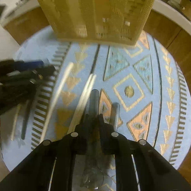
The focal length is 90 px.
Please tell me the depth of the dark grey handle at (94,97) as seen from the camera. 5.2 in
Is the surface at (30,151) or is the surface at (36,60) the farther one from the camera? the surface at (36,60)
What is the distance between the camera and the surface at (103,88)? 5.4 in
Report the point-to-point distance between the dark grey handle at (94,97) and the surface at (137,94). 2.7 in
Can you tell how far the surface at (74,74) is from the camera? 5.7 in
Please tell me the depth of the surface at (153,97) as seen from the camera. 5.1 in
How far off is the surface at (137,94) from whoever took this picture? 5.2 in
Estimate the camera's range to the surface at (124,53). 5.9 in
